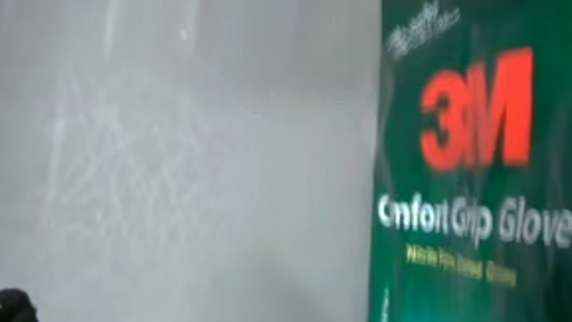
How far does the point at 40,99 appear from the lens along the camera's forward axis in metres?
0.247

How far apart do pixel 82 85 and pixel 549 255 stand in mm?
178

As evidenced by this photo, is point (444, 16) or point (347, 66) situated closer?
point (444, 16)

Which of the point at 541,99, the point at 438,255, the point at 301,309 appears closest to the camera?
the point at 541,99

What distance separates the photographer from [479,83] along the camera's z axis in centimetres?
18.1

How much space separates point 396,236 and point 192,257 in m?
0.076

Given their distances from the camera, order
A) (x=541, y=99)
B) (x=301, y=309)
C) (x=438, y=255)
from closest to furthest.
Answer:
(x=541, y=99)
(x=438, y=255)
(x=301, y=309)

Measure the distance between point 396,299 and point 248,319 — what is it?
5.8 cm

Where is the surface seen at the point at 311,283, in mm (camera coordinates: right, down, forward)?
(10, 46, 248)

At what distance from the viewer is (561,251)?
0.458 feet

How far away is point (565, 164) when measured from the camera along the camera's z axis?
14.2 centimetres

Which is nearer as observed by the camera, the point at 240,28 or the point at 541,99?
the point at 541,99

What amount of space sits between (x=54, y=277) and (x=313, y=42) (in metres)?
0.129

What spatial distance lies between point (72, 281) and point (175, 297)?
0.037 m

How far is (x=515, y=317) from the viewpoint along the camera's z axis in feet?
0.508

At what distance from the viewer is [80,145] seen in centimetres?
24.8

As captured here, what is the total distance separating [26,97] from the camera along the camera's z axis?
0.810 feet

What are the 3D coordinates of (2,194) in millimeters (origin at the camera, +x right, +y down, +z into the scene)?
(-102, 11, 247)

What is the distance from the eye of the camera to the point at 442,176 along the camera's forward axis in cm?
19.8

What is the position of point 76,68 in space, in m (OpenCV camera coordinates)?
(-0.078, -0.035, 0.247)

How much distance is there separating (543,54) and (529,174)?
0.099 feet

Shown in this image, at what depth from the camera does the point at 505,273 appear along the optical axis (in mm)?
162

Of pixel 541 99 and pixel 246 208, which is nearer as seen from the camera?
pixel 541 99
